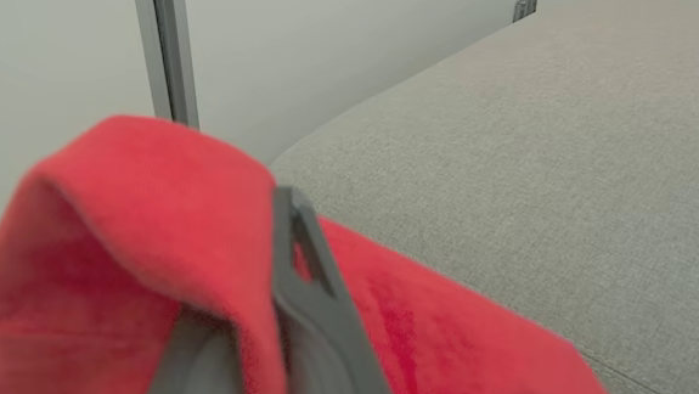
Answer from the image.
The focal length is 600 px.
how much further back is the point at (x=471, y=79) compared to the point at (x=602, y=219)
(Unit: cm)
22.8 centimeters
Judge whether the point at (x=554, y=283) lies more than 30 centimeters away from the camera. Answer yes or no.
Yes
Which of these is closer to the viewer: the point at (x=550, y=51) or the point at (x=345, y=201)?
The point at (x=345, y=201)
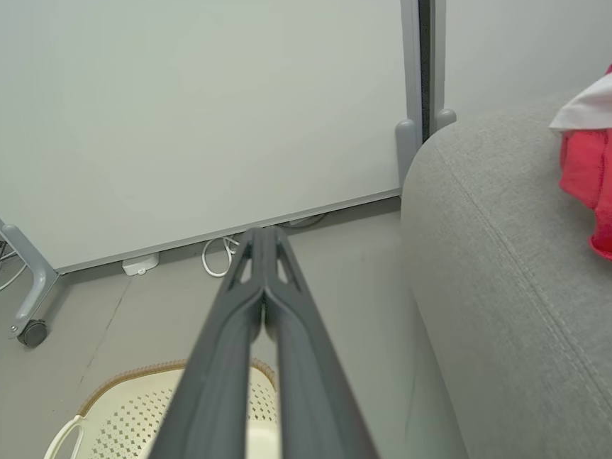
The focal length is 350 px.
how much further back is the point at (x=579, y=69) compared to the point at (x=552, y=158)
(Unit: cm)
35.4 centimeters
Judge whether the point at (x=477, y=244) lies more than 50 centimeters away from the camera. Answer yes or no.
No
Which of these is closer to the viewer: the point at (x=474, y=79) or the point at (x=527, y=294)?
The point at (x=527, y=294)
